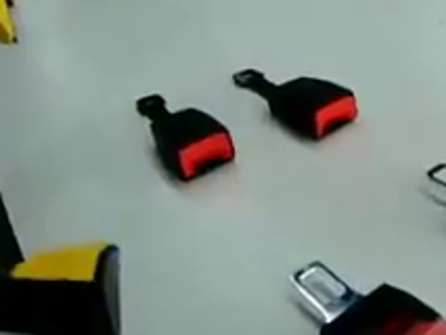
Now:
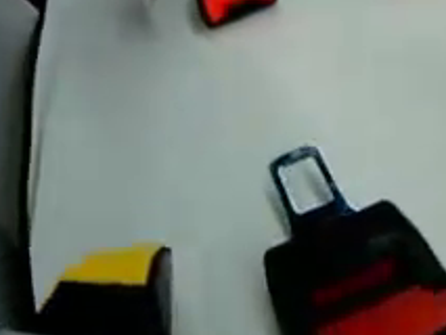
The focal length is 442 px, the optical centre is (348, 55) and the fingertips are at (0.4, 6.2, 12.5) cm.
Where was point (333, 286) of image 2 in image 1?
[379, 332]
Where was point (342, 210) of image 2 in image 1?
[355, 296]
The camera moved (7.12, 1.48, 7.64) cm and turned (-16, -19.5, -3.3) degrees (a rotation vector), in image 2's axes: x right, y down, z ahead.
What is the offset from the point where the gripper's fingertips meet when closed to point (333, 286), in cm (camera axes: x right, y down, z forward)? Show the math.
In image 1: (379, 332)
Lens distortion: significant, but it mostly cancels in the depth
With the camera's turn undone = (379, 332) rotated by (16, 19.5, 3.3) degrees = (514, 201)
Disparity in x = 514 - 333 = 181 px
Pixels from centre = 514 - 348 = 166 px
Depth = (focal length · move right - pixels from centre · move ahead) / disparity = (442 · 7.12 - 166 · 7.64) / 181 = (3147.04 - 1268.24) / 181 = 1878.8 / 181 = 10.4 cm
Right of the camera ≈ -0.4 cm
Down from the camera ≈ 6.0 cm
Offset = (right, down, depth) - fingertips = (-0.4, 6.0, 10.4) - (0.4, 6.2, 12.5) = (-0.8, -0.2, -2.1) cm
Between the fingers? yes
